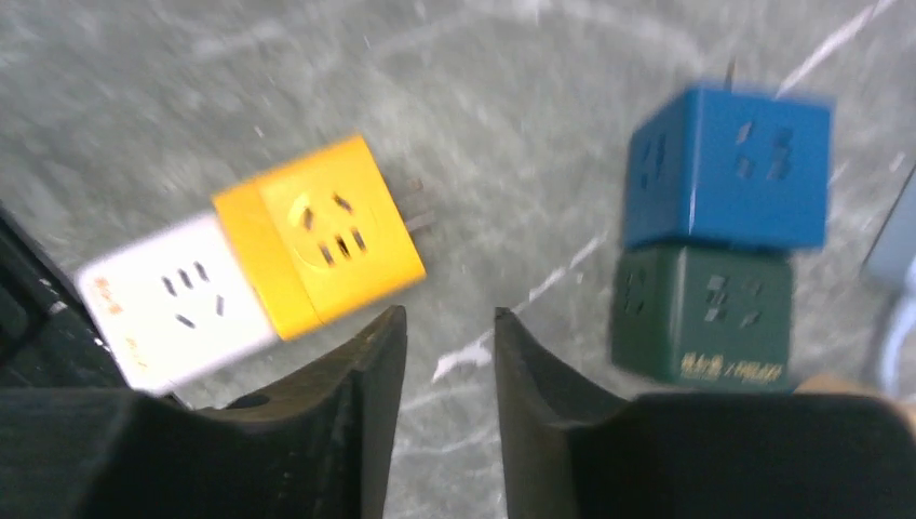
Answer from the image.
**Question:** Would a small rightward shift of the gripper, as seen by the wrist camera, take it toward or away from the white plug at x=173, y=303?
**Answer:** away from

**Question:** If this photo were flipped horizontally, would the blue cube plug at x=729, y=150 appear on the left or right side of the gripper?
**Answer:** left

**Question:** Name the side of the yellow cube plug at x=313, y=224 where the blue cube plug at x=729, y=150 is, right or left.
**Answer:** right

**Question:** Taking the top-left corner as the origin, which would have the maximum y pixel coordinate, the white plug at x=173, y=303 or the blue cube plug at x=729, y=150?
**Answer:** the white plug

